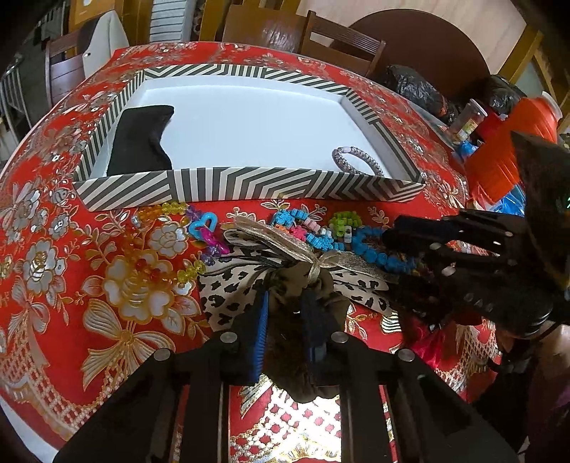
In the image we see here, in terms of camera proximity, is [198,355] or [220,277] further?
[220,277]

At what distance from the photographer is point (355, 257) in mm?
152

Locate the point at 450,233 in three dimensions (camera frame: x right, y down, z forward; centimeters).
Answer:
(12.5, -0.5, 13.2)

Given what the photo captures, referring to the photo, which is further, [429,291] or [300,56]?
[300,56]

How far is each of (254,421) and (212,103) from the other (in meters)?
0.311

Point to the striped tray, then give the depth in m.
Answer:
[249,186], 0.151 m

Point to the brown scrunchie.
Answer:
(303, 342)

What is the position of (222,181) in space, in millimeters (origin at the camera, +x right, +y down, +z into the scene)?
(-42, -38, 139)

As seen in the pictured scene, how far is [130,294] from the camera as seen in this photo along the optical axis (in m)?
0.111

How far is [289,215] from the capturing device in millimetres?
168

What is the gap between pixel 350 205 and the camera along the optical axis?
200 millimetres

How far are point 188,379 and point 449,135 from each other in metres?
0.794

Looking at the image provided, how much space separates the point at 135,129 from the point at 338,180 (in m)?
0.171

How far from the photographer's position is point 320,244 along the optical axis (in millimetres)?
151

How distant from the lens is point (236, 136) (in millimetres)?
201

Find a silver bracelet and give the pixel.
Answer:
(358,160)

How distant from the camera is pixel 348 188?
180 millimetres

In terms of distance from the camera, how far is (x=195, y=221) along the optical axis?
14.6cm

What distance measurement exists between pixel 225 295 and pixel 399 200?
207 mm

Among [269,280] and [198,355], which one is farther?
[269,280]
